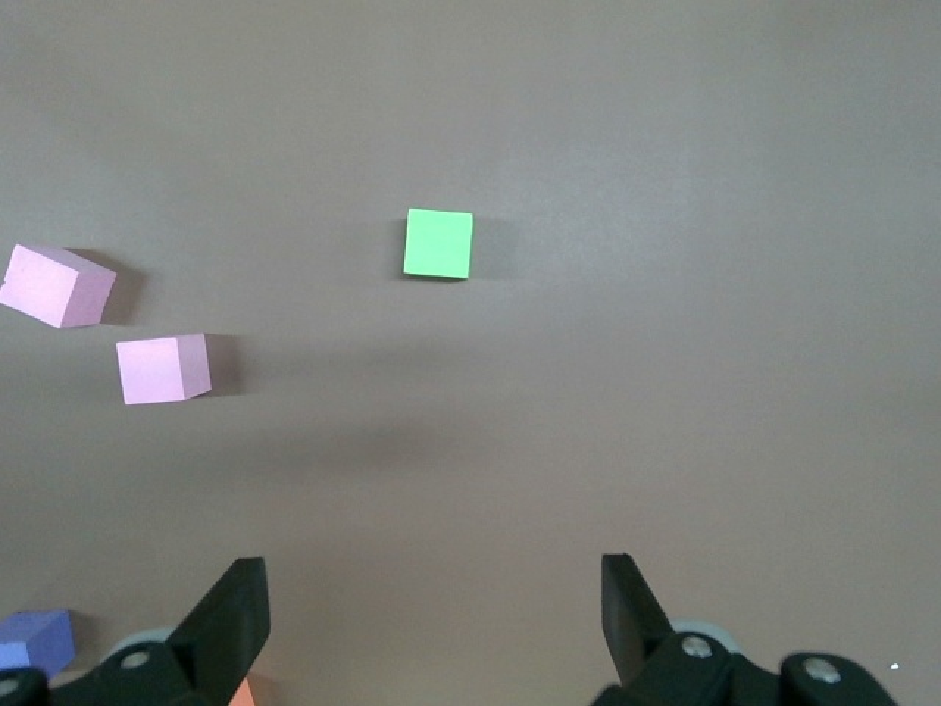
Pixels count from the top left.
the green block fingertip range: 40.8 cm
